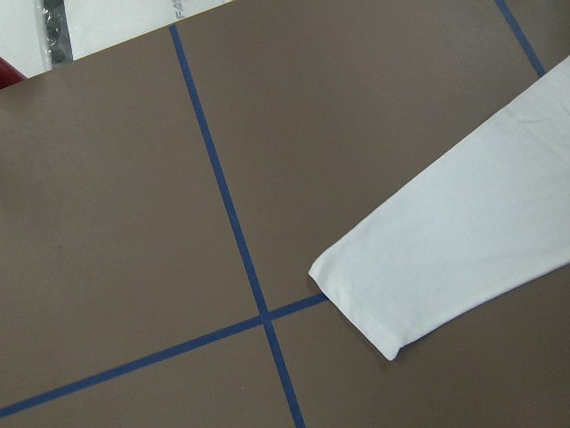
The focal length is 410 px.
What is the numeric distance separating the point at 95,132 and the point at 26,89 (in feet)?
0.418

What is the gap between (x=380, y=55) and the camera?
0.519 m

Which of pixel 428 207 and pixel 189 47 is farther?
pixel 189 47

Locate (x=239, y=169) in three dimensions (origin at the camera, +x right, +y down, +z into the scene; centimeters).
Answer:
(-5.6, -5.7, 50.3)

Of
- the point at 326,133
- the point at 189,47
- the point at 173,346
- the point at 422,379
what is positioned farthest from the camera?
the point at 189,47

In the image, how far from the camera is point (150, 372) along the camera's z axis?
1.507 ft

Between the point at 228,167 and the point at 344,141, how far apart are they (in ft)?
0.471

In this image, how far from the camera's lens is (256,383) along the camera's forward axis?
1.464 ft

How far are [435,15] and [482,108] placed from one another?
13.8cm

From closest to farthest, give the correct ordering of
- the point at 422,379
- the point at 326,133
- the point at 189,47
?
the point at 422,379 < the point at 326,133 < the point at 189,47

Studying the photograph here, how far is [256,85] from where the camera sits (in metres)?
0.527

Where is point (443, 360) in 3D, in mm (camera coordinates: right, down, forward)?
(166, 151, 433)

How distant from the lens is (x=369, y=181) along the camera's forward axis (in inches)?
19.06

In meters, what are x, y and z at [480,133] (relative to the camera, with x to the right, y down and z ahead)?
(0.228, -0.097, 0.483)

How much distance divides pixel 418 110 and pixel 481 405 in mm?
331

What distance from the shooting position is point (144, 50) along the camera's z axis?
555 millimetres

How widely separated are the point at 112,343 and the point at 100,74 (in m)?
0.348

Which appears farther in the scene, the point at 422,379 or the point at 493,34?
the point at 493,34

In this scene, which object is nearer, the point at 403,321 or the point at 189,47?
the point at 403,321

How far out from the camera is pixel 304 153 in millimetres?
500

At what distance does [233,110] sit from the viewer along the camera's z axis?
1.713 ft

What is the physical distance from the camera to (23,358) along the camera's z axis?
0.477 m

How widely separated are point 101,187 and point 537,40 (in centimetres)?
56.5
